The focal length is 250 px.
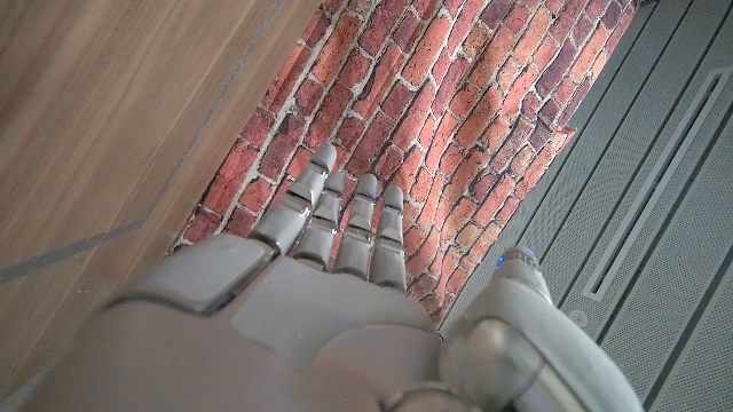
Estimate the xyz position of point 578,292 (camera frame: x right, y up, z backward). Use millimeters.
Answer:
(1013, -349, -1239)

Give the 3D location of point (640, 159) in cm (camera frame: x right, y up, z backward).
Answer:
(138.5, 26.3, -130.6)

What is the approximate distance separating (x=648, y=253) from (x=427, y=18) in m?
1.308

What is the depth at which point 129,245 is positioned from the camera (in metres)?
0.391

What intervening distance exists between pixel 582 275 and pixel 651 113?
91.6cm

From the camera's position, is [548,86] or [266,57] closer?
[266,57]

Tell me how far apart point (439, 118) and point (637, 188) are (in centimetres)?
121.0

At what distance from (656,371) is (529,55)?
115.2 centimetres

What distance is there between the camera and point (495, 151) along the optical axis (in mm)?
808

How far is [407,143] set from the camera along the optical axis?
2.397ft

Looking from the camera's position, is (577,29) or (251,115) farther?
(577,29)

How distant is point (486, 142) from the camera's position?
802 millimetres

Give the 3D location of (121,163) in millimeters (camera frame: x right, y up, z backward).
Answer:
(-249, 48, -255)

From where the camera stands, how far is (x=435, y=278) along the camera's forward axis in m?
0.880

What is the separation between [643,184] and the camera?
1.244 meters

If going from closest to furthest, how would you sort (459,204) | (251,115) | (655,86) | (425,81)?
(251,115), (425,81), (459,204), (655,86)

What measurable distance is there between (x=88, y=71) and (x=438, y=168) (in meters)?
0.776

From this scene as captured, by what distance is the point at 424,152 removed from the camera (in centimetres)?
77.2

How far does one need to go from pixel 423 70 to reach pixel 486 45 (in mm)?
239

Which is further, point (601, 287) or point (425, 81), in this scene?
point (601, 287)

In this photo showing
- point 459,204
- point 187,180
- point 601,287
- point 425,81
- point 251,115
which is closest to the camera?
point 187,180

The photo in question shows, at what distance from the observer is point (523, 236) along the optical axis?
158.2cm

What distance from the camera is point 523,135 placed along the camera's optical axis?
31.67 inches
